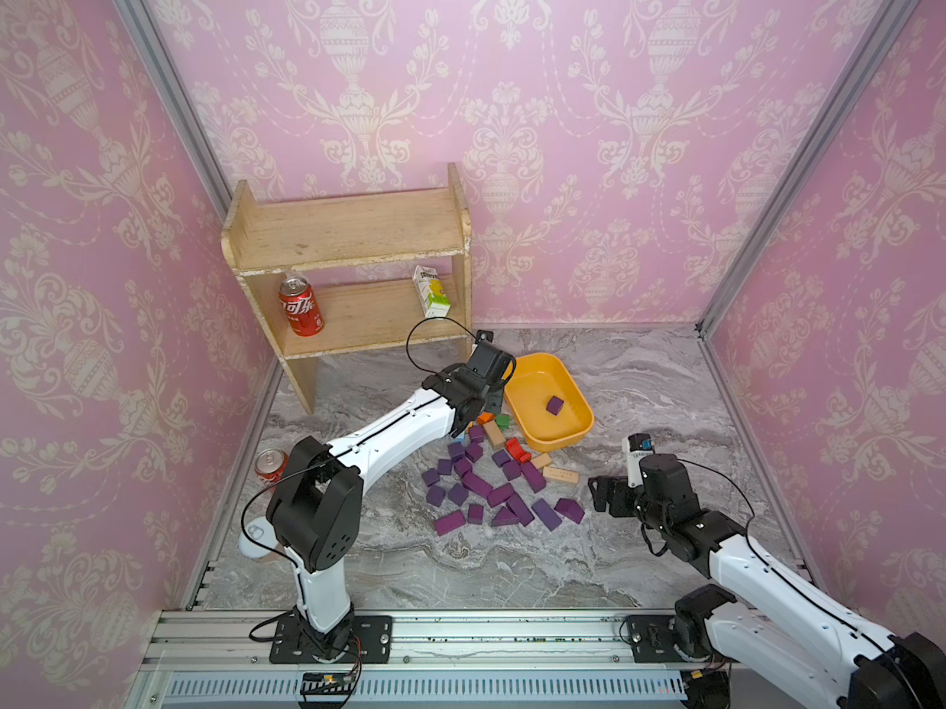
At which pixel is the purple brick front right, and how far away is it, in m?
(550, 518), 0.887 m
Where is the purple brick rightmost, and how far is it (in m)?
(570, 509), 0.880 m
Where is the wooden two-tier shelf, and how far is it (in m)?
(327, 276), 1.145 m
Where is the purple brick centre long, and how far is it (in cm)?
(476, 485), 92.4 cm
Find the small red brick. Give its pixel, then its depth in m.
(513, 446), 0.981 m
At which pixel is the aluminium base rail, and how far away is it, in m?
(440, 659), 0.741 m
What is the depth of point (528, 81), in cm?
79.6
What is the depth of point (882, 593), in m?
0.724
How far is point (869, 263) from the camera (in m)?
0.768
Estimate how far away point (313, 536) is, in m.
0.478
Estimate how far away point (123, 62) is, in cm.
69.9
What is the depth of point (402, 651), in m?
0.747
